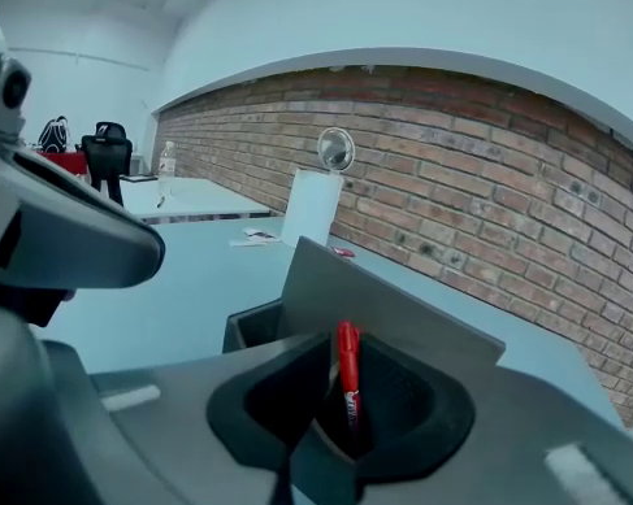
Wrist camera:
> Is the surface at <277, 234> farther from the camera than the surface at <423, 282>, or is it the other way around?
surface at <277, 234>
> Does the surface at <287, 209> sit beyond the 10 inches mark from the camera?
Yes.
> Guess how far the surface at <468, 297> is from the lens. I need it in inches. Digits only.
18.8
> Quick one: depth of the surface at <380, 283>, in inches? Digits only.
4.7
